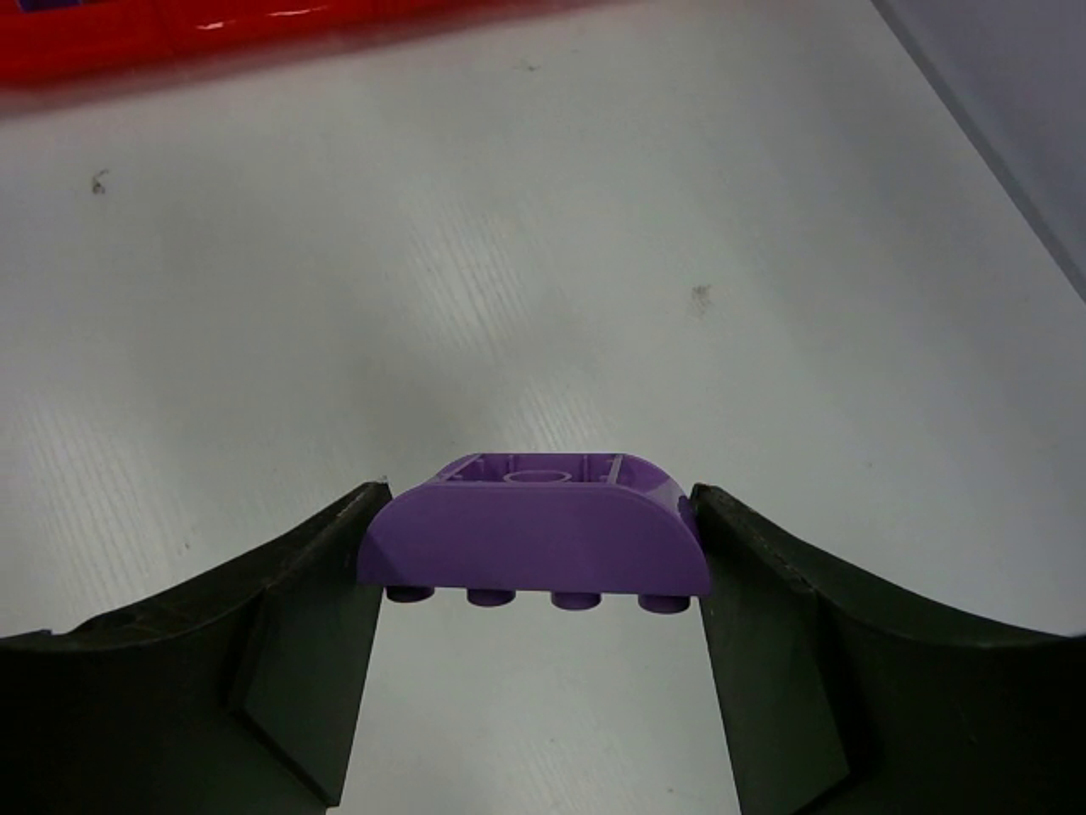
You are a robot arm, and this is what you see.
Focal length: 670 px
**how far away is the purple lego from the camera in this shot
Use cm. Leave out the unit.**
11.3

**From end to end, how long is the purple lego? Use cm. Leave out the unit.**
5.7

